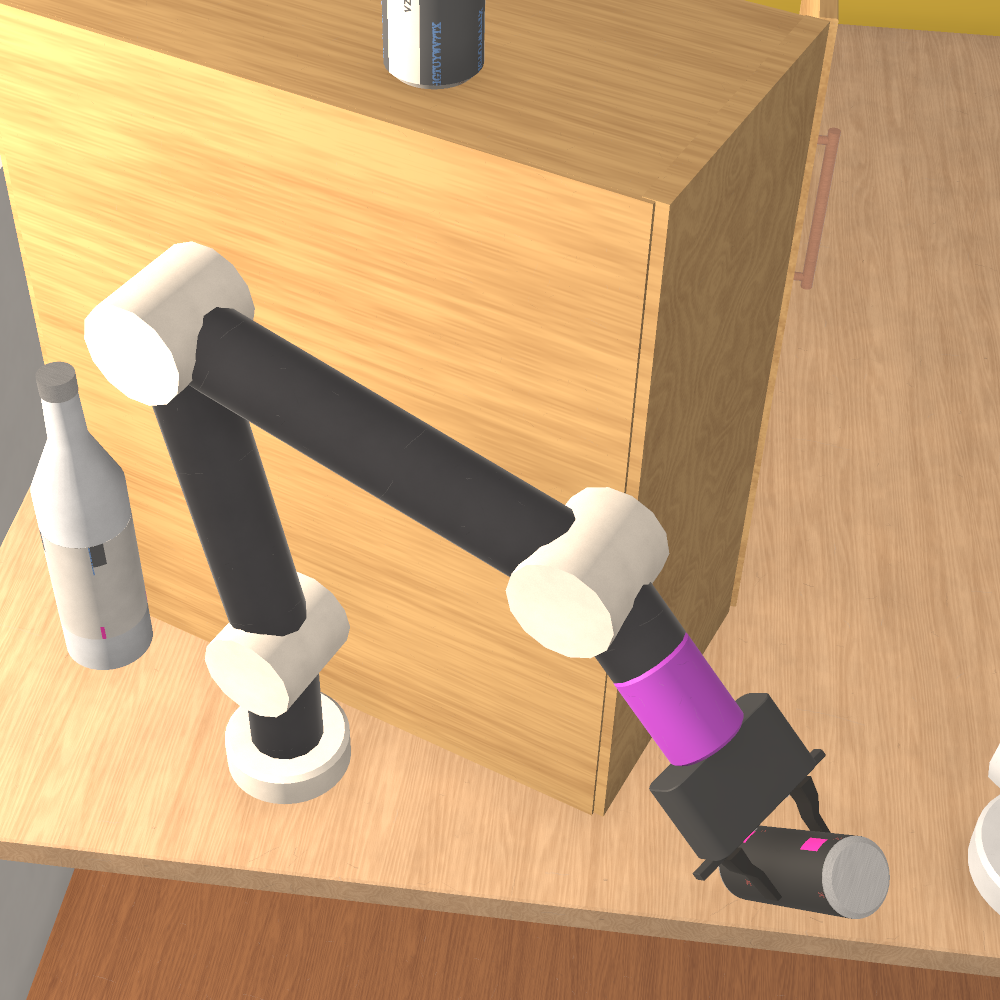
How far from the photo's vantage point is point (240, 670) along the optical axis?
1.245 m

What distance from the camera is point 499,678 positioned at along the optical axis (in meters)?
1.284

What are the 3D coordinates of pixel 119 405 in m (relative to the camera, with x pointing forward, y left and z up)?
(1.313, 0.305, 0.076)

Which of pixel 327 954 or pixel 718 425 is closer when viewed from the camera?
pixel 718 425

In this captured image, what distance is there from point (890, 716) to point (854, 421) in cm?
39.8

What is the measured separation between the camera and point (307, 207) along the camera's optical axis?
3.532 feet

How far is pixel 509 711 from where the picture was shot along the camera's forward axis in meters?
1.304

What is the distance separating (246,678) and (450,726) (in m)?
0.195

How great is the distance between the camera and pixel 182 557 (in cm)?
140.2

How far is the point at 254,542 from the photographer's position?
1183mm

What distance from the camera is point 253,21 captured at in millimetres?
1092

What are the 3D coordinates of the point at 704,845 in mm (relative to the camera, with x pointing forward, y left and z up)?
(1081, -135, -228)

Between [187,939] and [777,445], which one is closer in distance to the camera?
[777,445]

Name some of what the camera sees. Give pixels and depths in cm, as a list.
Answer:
- bottle (87,533): 132.6 cm

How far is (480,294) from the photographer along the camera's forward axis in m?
1.048

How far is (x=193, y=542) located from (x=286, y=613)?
7.33 inches

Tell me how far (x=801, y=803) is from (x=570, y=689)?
20.5 centimetres

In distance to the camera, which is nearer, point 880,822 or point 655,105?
point 655,105
